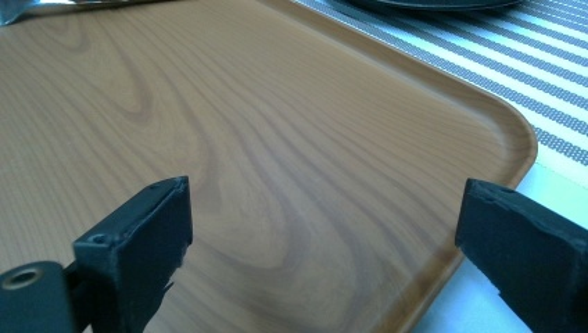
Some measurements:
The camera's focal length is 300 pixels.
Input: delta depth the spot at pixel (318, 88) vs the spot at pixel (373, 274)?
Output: 6.9 cm.
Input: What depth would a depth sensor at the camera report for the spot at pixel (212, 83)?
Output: 19.1 cm.
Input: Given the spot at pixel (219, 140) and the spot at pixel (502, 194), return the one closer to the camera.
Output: The spot at pixel (502, 194).
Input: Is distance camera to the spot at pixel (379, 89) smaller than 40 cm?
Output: Yes.
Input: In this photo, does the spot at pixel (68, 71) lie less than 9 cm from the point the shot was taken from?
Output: No.
